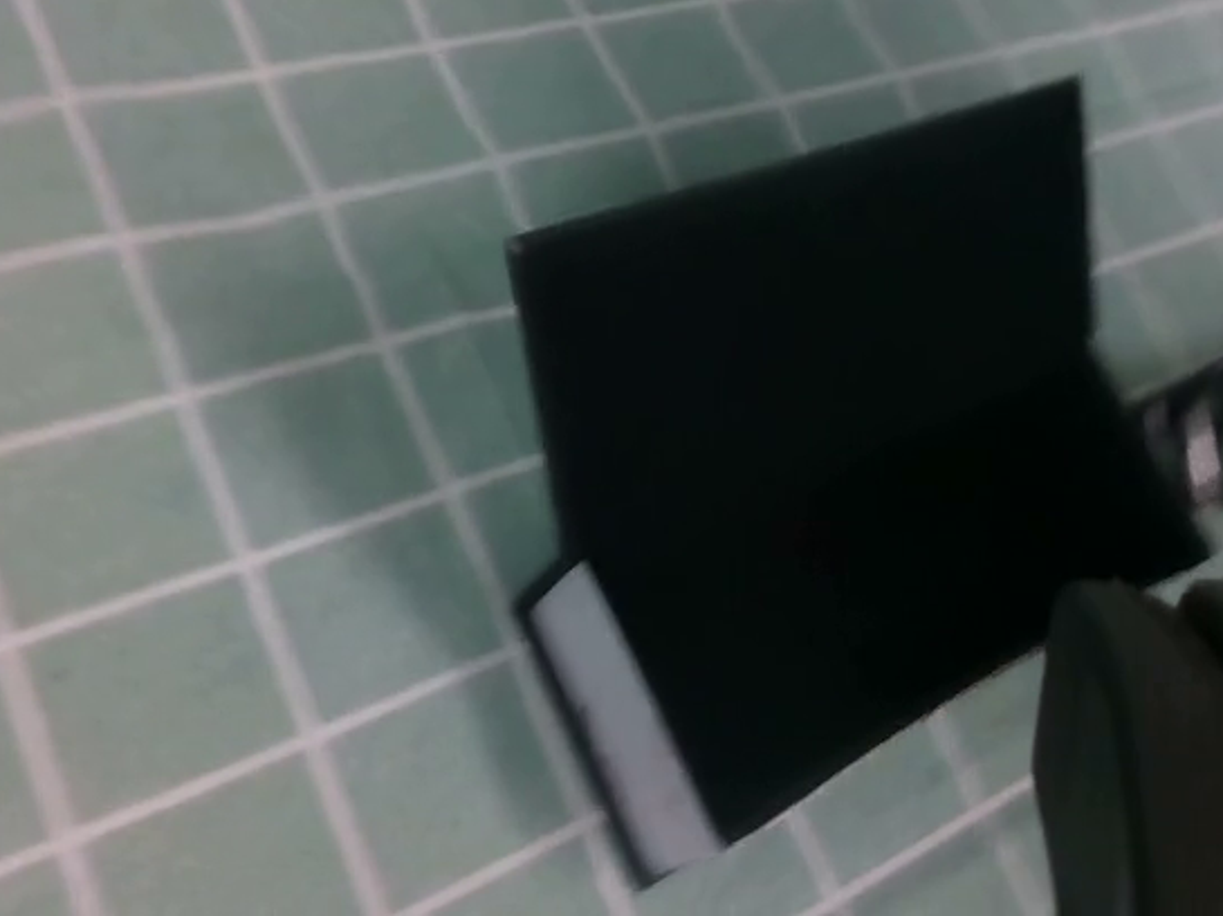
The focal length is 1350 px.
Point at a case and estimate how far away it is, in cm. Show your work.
Position in the image: (831, 488)
Edges: (749, 174), (906, 725)
Apparent size = √((906 − 749)² + (725 − 174)²) = 573 px
Real size ≈ 12.2 cm
Distance from the camera = focal length × real size ÷ apparent size = 1350 × 12.2 ÷ 573 = 28.7 cm
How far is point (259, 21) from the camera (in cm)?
34.9
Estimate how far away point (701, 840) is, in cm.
26.4
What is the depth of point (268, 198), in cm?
32.7
